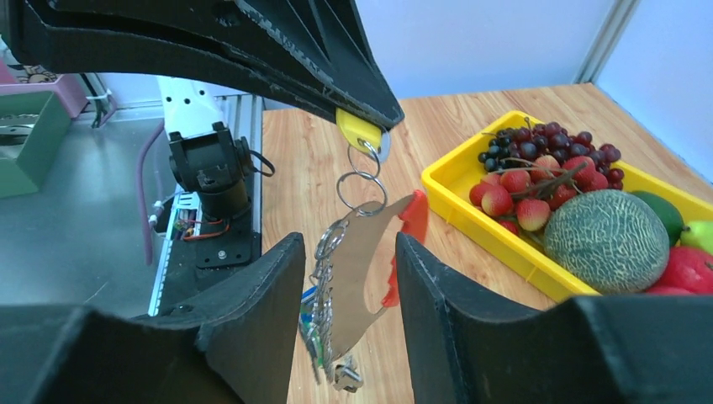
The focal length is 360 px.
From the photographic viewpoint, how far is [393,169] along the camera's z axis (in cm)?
59.4

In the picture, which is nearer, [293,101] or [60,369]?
[60,369]

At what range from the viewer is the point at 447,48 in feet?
2.363

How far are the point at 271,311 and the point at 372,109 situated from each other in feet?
0.290

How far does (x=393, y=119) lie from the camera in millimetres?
151

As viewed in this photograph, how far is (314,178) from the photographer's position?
1.899ft

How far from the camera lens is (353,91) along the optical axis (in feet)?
0.461

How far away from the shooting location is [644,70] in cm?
69.0

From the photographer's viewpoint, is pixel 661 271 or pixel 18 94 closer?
pixel 661 271

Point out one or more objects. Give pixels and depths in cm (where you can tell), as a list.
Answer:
- tag [414, 220]
- rings [360, 181]
- yellow key [360, 133]: 14.5 cm

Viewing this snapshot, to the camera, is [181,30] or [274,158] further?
[274,158]

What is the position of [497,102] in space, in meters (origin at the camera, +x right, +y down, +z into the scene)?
(0.293, -0.198, 0.728)

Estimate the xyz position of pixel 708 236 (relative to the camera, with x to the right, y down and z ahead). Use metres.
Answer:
(0.412, 0.042, 0.415)

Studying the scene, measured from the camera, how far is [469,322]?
0.059 m

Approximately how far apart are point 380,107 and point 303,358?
0.329 m

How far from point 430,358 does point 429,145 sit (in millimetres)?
576

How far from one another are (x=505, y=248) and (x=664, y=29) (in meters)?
0.560

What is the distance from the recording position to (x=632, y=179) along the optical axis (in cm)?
50.4
